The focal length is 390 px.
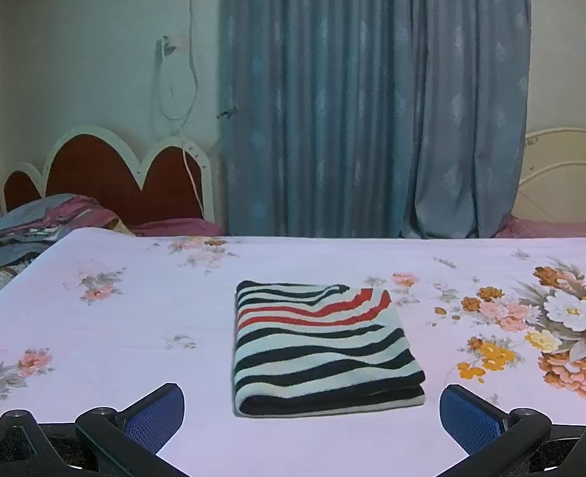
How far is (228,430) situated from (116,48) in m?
1.987

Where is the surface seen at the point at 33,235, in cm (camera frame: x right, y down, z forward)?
(-106.6, -4.6, 135.2)

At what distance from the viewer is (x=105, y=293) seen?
0.689 metres

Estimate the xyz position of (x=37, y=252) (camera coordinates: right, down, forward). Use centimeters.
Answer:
(-100.8, 2.7, 130.2)

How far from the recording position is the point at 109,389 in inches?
17.99

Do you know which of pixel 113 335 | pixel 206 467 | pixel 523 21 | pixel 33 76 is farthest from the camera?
pixel 33 76

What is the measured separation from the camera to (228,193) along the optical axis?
1.907 metres

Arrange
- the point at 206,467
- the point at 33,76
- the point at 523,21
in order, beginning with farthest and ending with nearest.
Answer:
the point at 33,76 > the point at 523,21 > the point at 206,467

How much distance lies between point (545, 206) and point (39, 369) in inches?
86.97

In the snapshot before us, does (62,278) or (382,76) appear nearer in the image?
(62,278)

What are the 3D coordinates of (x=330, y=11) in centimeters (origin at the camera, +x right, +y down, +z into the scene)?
(15.9, -104.9, 157.0)

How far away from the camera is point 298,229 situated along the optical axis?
1923 millimetres

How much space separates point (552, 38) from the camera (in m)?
1.485

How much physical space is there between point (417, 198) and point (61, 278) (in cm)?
156.0

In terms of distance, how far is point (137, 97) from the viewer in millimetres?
1804

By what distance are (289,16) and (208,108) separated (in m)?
0.586

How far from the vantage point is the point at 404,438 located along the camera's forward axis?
38.3 cm

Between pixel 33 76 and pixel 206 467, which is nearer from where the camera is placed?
pixel 206 467

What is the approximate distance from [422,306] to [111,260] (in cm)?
65.8

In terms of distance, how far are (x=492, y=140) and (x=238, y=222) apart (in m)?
1.314

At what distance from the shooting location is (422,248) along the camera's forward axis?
883mm

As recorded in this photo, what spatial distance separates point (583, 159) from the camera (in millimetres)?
1678
